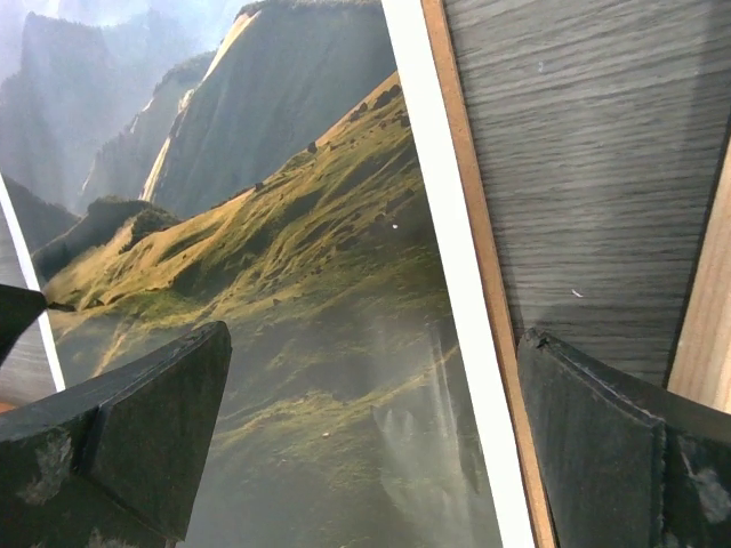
Please determine whether point (339,140) is closer to the camera than point (254,319). Return a boolean.
true

depth from camera for point (714,249)
(Unit: meters) Roughly is fine.
0.11

Ranking point (499,387) and point (175,306) by distance from the camera, which comes out farther?
point (175,306)

Which is farther from the spot the photo was taken from, point (568,95) or point (406,210)?
point (406,210)

Determine the distance from point (406,210) to point (175,306). (Unit: meters) Roughly is fine.
0.14

What is the true 3D distance from point (339,140) to point (499,387)? (Unit: meters) Roughly is fine.
0.10

